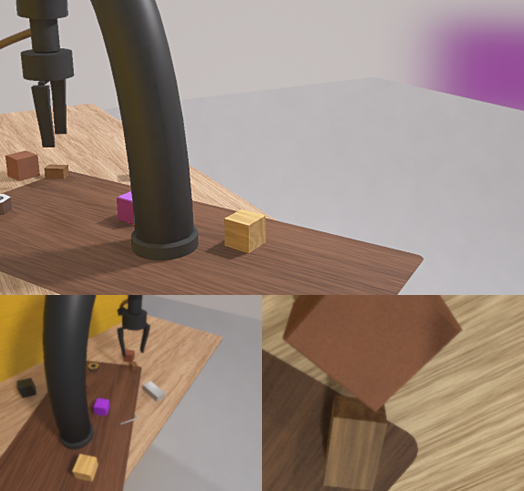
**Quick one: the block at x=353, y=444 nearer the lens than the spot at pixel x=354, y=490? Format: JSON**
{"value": true}

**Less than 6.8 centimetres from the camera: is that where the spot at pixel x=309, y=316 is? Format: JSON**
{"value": false}

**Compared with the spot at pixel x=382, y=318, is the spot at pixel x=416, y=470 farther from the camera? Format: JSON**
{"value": true}

